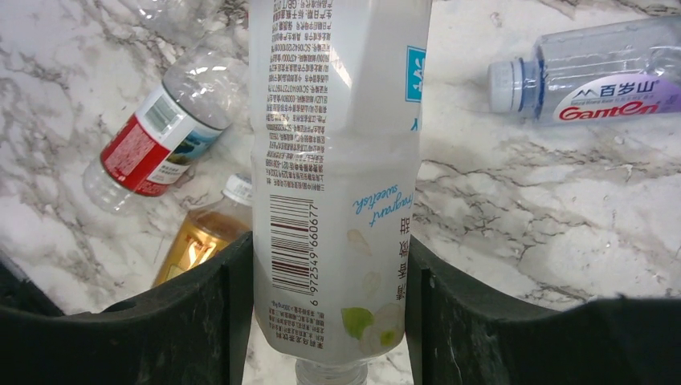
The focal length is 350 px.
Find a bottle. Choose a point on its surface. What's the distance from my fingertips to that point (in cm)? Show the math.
Where the fingertips would meet: pixel (327, 237), depth ≈ 14.9 cm
Bottle: pixel (599, 75), depth ≈ 18.6 cm
Forward = object depth − fingertip depth = 18.6 − 14.9 = 3.7 cm
Right of the fingertips ≈ 14.5 cm
Down from the fingertips ≈ -8.3 cm
Straight-line distance = √(forward² + right² + down²) = √(3.7² + 14.5² + (-8.3)²) = 17.1 cm
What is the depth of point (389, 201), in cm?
10.6
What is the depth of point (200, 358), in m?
0.081
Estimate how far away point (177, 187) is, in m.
0.344
